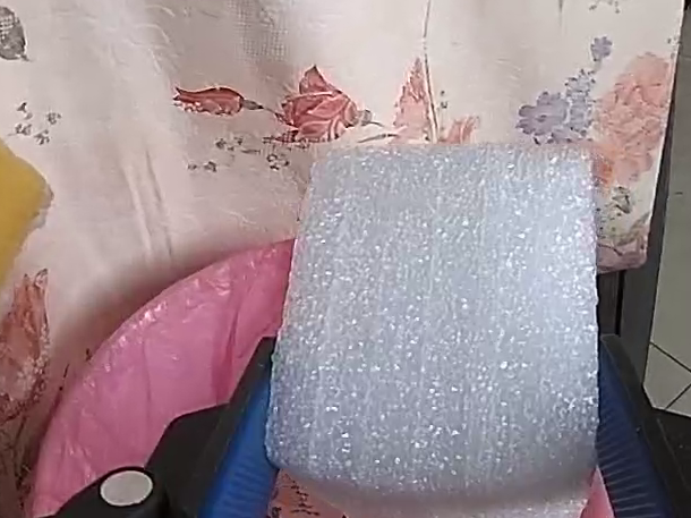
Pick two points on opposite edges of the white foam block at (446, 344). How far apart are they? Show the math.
Actual size ≈ 5.0 cm
Endpoints: (278, 344), (596, 344)
Size in the image = 596 − 278 = 318 px
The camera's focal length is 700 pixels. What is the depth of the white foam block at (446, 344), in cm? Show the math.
Distance = focal length × actual size ÷ size in the image = 700 × 5.0 ÷ 318 = 11.0 cm
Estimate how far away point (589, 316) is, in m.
0.103
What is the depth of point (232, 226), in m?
0.378
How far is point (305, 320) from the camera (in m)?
0.111
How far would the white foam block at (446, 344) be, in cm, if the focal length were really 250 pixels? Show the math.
Distance = focal length × actual size ÷ size in the image = 250 × 5.0 ÷ 318 = 3.9 cm
